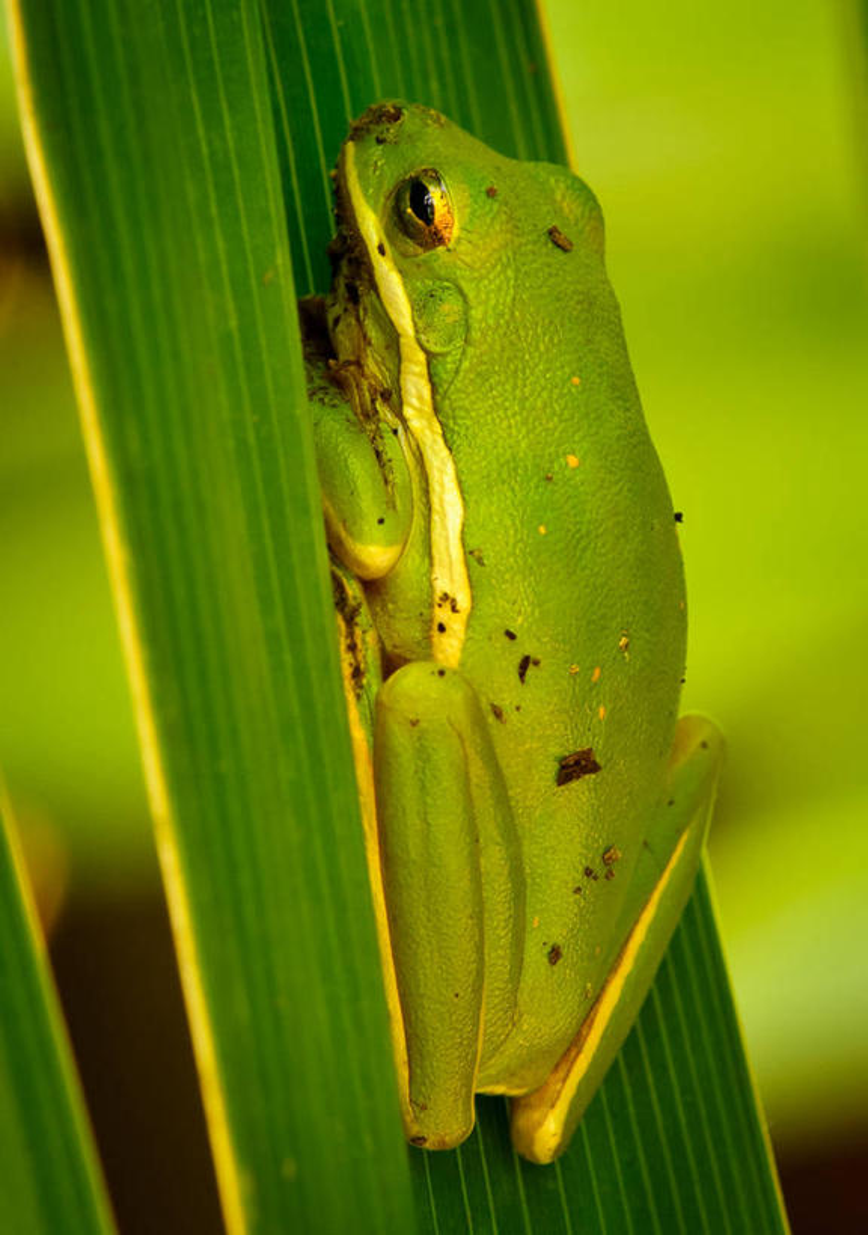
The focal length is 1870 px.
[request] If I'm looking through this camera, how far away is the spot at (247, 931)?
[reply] roughly 6 centimetres
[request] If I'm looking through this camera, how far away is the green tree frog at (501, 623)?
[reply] roughly 8 centimetres
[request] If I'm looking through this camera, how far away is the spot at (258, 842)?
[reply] roughly 6 centimetres
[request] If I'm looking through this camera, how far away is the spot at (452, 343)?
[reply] roughly 8 centimetres
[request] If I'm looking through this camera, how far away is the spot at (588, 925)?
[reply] roughly 8 centimetres
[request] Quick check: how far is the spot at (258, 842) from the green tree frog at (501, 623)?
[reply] roughly 2 centimetres
